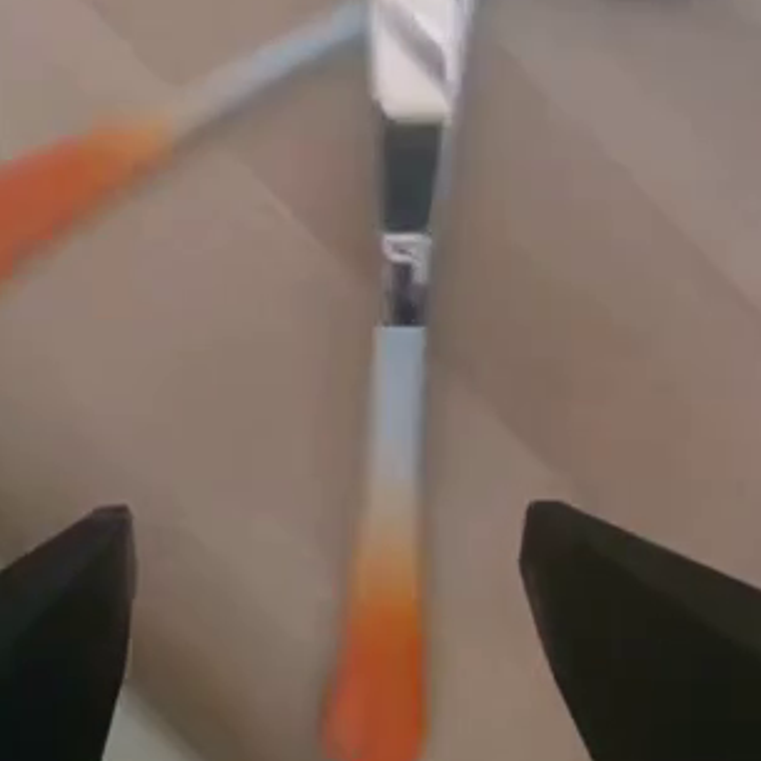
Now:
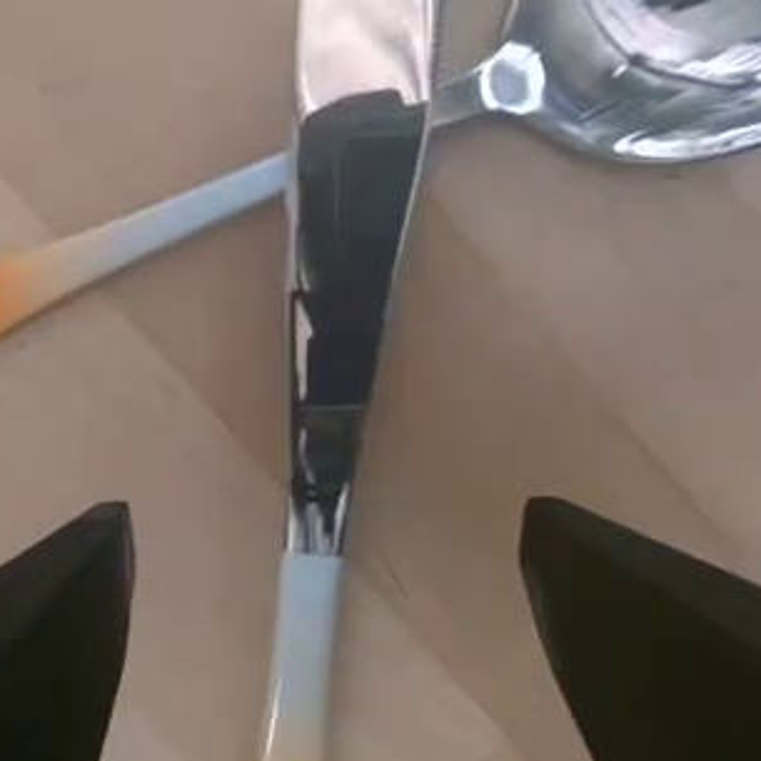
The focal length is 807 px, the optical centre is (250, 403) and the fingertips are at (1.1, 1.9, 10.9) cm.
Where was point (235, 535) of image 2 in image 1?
[335, 330]
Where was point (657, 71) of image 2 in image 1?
out of view
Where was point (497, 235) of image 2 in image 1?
[541, 65]
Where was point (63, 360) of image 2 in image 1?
[185, 201]
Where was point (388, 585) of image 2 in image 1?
[466, 369]
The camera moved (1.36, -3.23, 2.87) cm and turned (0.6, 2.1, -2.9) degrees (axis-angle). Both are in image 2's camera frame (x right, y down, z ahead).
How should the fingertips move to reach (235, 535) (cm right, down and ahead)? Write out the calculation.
In image 1: (335, 330)
Lens distortion: small
Corrected for the turn = (335, 330) rotated by (-0.6, -2.1, 2.9) degrees = (308, 342)
Parallax in y = 342 - 535 = -193 px
Pixels from centre = 342 - 403 = -61 px
Depth = (focal length * move down - pixels from centre * move ahead) / parallax = (807 * (-3.23) - (-61) * 2.87) / (-193) = (-2606.61 - (-175.07)) / (-193) = -2431.54 / (-193) = 12.6 cm
Right of the camera = (x - centre x) * depth / focal length = (235 - 250) * 12.6 / 807 = -0.2 cm
Down from the camera = (y - centre y) * depth / focal length = (535 - 403) * 12.6 / 807 = 2.1 cm
Offset = (right, down, depth) - fingertips = (-0.2, 2.1, 12.6) - (1.1, 1.9, 10.9) = (-1.3, 0.2, 1.7) cm
Between the fingers? no
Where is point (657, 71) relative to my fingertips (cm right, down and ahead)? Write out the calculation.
In image 1: out of view, so can't triangulate
Depth by eye ≈ 10.3 cm
Right of the camera = (x - centre x) * depth / focal length = (657 - 250) * 10.3 / 807 = 5.2 cm
Down from the camera = (y - centre y) * depth / focal length = (71 - 403) * 10.3 / 807 = -4.2 cm
Offset = (right, down, depth) - fingertips = (5.2, -4.2, 10.3) - (1.1, 1.9, 10.9) = (4.1, -6.1, -0.6) cm
Between the fingers? no
